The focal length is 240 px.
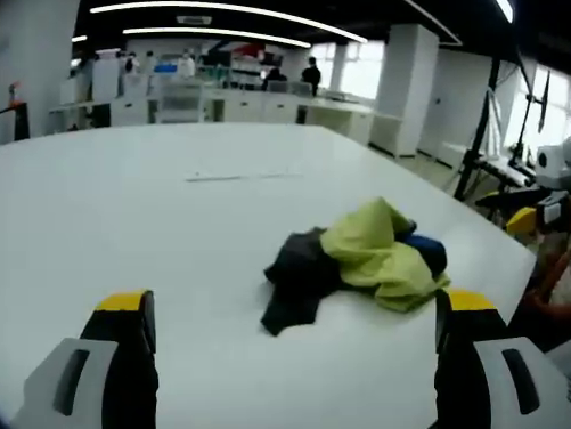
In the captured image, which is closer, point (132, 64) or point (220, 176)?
point (220, 176)

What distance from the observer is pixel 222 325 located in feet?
0.771

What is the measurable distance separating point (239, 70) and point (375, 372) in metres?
6.105

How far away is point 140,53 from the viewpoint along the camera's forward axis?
14.672 feet

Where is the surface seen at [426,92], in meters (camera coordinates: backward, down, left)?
(-3.662, -2.287, -2.740)

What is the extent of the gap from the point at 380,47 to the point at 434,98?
5.667ft

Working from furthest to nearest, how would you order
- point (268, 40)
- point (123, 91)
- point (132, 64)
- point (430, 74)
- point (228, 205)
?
point (268, 40) > point (430, 74) > point (132, 64) > point (123, 91) > point (228, 205)

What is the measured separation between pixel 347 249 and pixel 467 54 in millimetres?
5624

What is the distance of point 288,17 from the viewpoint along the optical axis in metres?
3.975

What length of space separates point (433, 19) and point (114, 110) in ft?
15.674

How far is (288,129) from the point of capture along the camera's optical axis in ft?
3.520

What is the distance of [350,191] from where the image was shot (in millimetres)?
576

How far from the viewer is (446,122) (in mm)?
3934

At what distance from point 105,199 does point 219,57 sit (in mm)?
6148

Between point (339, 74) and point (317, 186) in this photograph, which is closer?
point (317, 186)

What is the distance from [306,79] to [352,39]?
2229 millimetres

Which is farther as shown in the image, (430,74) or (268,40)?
(268,40)

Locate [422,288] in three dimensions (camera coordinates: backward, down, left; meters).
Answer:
(-0.262, 0.097, -0.171)

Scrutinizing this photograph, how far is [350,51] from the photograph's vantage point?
5.028 metres

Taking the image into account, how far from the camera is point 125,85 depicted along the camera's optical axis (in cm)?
168.8

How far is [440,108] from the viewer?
13.059 feet

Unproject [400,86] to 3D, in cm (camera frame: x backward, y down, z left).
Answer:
(-364.9, -232.9, -213.3)

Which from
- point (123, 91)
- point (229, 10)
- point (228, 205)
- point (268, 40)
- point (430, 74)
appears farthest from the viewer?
point (268, 40)
